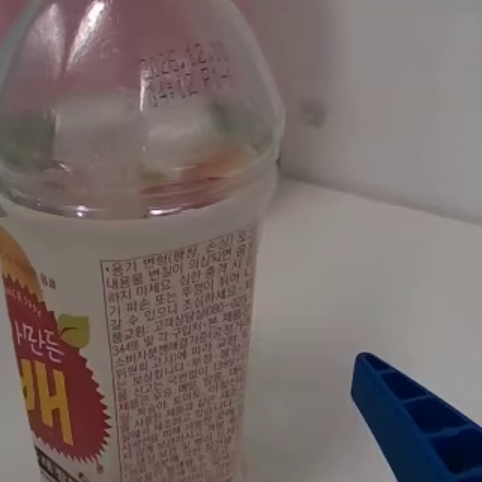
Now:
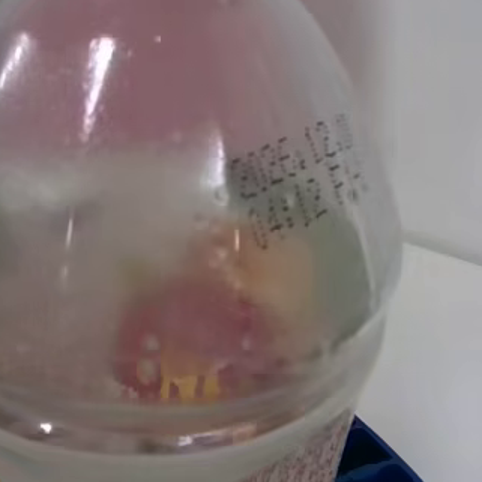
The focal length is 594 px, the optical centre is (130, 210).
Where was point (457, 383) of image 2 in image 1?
[402, 303]
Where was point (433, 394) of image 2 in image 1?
[381, 311]
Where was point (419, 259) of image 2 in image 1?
[380, 210]
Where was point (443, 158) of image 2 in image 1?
[395, 121]
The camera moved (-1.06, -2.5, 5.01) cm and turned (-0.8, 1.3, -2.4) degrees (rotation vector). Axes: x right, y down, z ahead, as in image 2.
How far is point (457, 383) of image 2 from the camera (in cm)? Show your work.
Match in image 1: (402, 303)
Lens distortion: too large to triangulate
Depth ≈ 24.5 cm
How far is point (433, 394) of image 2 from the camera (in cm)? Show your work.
Match in image 1: (381, 311)
Lens distortion: small
Without the rotation = (381, 311) rotated by (0.8, -1.3, 2.4) degrees = (360, 312)
Disparity in y = 312 - 394 = -82 px
Pixels from centre = 312 - 210 = 102 px
Depth = (focal length * move down - pixels from centre * move ahead) / disparity = (594 * (-2.5) - 102 * 5.01) / (-82) = (-1485 - 511.02) / (-82) = -1996.02 / (-82) = 24.3 cm
